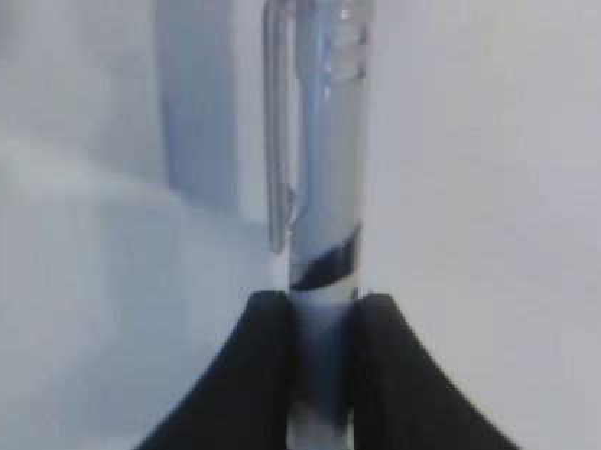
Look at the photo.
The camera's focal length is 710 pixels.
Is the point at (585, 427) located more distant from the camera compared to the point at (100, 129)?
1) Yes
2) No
1
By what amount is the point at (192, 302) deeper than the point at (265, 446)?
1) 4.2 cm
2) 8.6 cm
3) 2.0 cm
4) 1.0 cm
2
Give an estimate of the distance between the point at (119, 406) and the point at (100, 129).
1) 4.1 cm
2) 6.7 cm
2
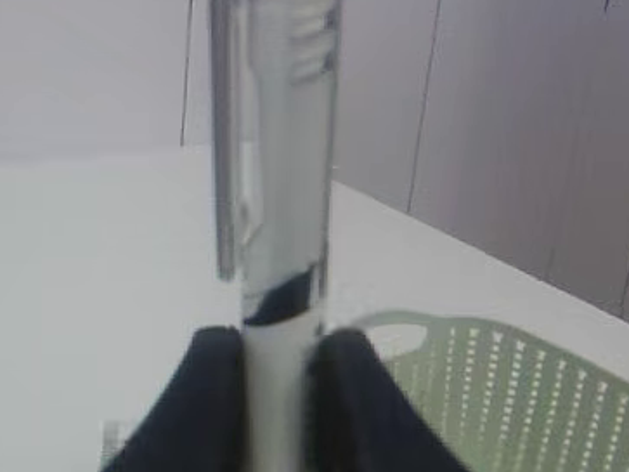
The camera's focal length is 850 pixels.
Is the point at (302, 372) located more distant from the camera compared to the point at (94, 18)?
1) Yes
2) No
2
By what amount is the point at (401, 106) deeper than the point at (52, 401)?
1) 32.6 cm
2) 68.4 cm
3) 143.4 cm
2
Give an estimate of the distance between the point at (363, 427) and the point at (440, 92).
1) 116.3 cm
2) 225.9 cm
1
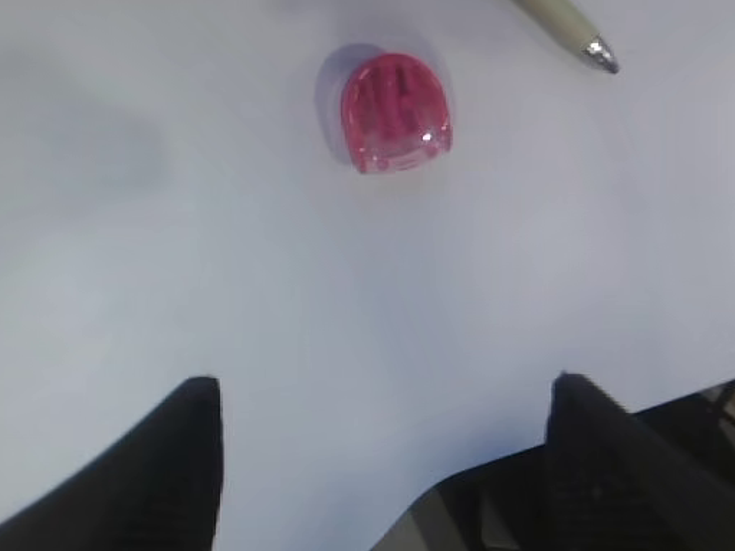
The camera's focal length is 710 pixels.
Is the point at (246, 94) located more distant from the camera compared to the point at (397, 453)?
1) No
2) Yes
1
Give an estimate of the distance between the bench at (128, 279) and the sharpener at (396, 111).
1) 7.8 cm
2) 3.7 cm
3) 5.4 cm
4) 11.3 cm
4
